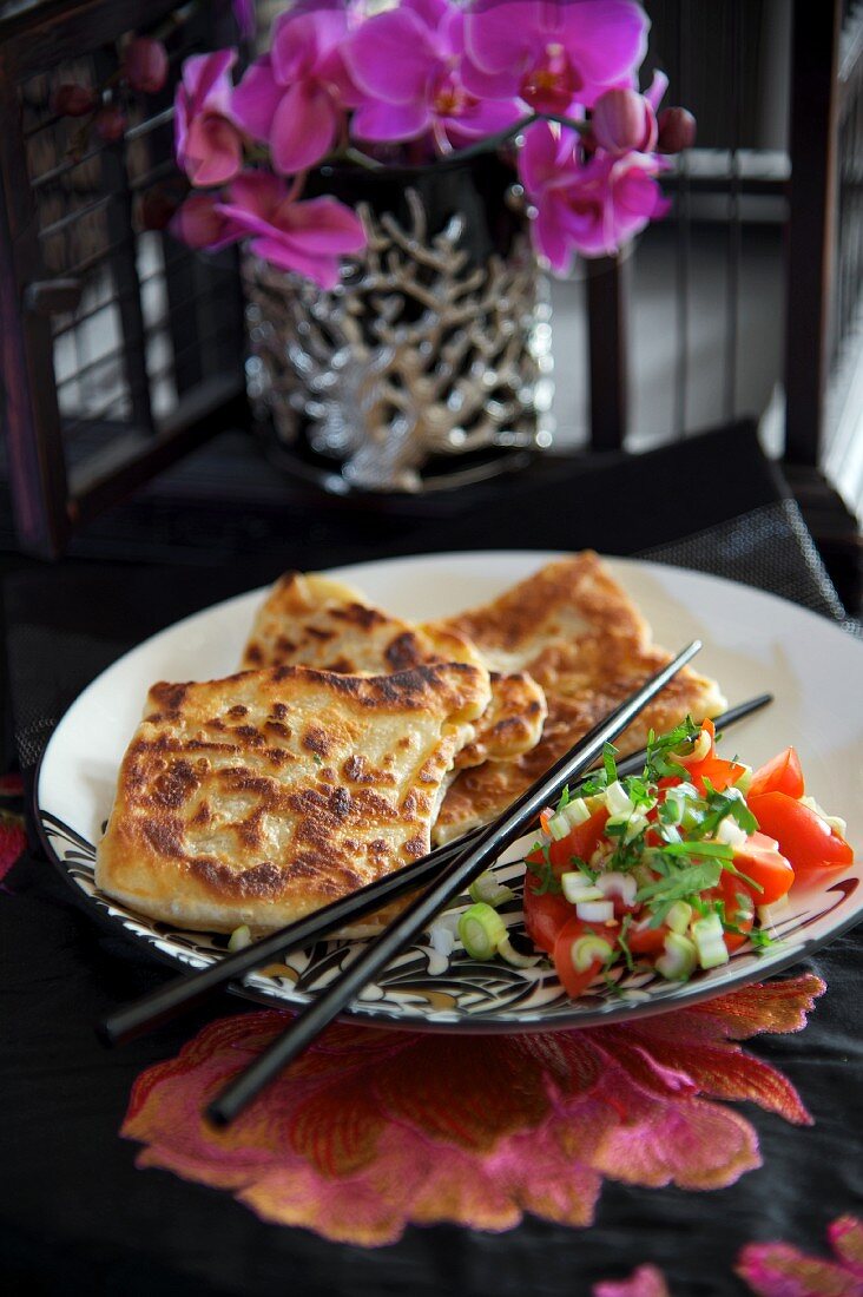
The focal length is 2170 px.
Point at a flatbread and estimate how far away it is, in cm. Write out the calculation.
Pixel: (280, 791)
Endpoints: (97, 869), (486, 705)
Apparent span = √((486 - 97)² + (869 - 705)²) = 422 px
Physical span ≈ 13.2 cm
Depth = focal length × physical span / apparent span = 2170 × 13.2 / 422 = 67.9 cm
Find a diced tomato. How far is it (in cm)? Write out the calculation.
Pixel: (801, 833)
Endpoints: (750, 795), (844, 866)
Apparent span = √((844 - 750)² + (866 - 795)²) = 118 px
Physical span ≈ 3.5 cm
Depth = focal length × physical span / apparent span = 2170 × 3.5 / 118 = 64.4 cm
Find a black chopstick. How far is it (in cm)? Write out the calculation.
Pixel: (320, 922)
Endpoints: (101, 1037), (771, 695)
Apparent span = √((771 - 101)² + (1037 - 695)²) = 752 px
Physical span ≈ 21.2 cm
Depth = focal length × physical span / apparent span = 2170 × 21.2 / 752 = 61.2 cm
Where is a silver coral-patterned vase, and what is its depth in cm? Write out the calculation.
Pixel: (408, 336)
Endpoints: (330, 489), (501, 163)
Apparent span = √((501 - 330)² + (489 - 163)²) = 368 px
Physical span ≈ 15.5 cm
Depth = focal length × physical span / apparent span = 2170 × 15.5 / 368 = 91.4 cm
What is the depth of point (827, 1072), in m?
0.63
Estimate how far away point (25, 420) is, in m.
0.82
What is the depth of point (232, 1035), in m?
0.65
